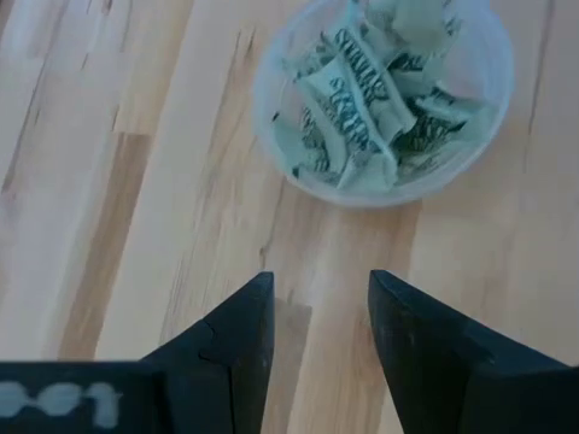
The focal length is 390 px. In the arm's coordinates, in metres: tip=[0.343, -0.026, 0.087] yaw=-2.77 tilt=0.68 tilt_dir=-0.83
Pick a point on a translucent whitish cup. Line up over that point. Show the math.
Translucent whitish cup: pixel (478, 77)
Spot straight below the gripper: (364, 308)
Offset right in the image ≈ 0.056 m
Offset up in the image ≈ 0.086 m
Image right, in the arm's axes = (cos(yaw), sin(yaw)) = (cos(-2.77), sin(-2.77)) = (-0.932, -0.363)
Image up, in the arm's axes = (-sin(yaw), cos(yaw)) = (0.363, -0.932)
Move = offset right × image right + offset up × image up = 0.056 × (-0.932, -0.363) + 0.086 × (0.363, -0.932) = (-0.021, -0.100) m
Goal = tip + move = (0.343, -0.026) + (-0.021, -0.100) = (0.322, -0.126) m
Length of the move = √((-0.021)² + (-0.100)²) = 0.102 m
Already lined up (within 0.02 m)? 0.102 ≥ 0.02, so no
